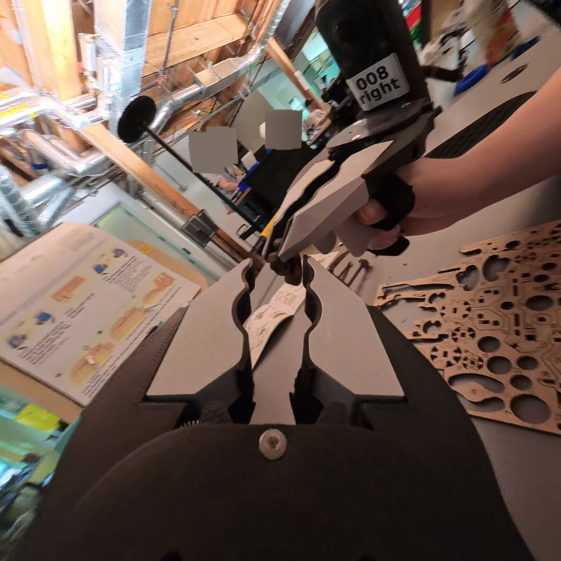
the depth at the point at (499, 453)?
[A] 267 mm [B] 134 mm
[B] 134 mm
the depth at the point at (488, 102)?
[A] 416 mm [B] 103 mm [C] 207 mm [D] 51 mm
[A] 416 mm
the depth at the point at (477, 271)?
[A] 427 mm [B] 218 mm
[B] 218 mm
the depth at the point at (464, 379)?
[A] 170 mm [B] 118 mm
[A] 170 mm
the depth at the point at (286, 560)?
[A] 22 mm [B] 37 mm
[B] 37 mm
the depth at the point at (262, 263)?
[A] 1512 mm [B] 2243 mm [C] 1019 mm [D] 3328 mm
[D] 3328 mm
